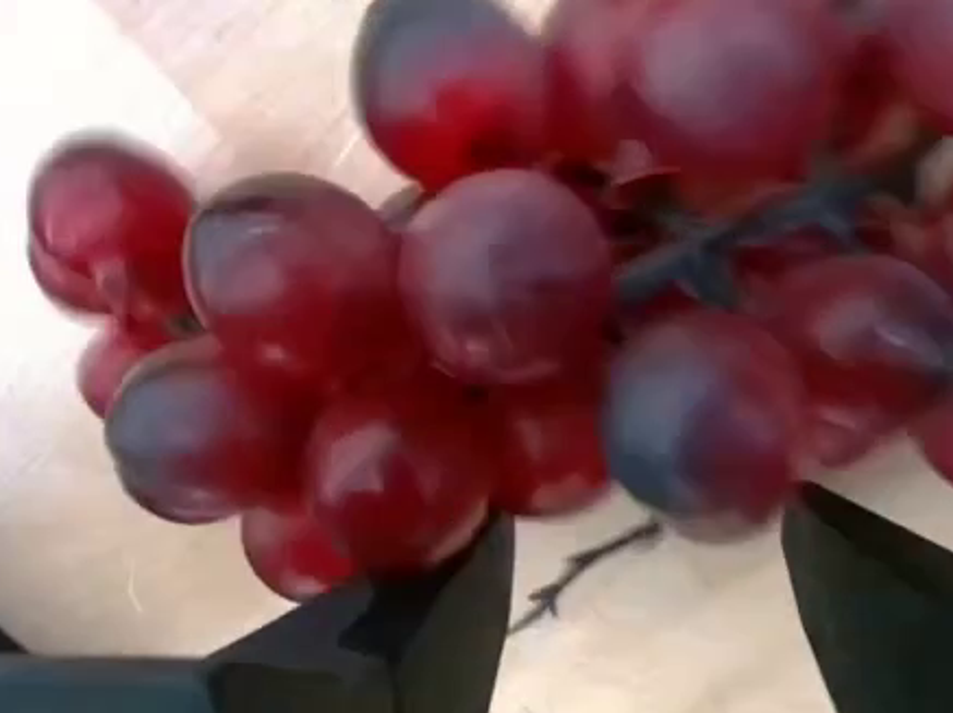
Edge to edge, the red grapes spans 0.8 inches.
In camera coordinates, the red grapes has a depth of 2.7 inches.
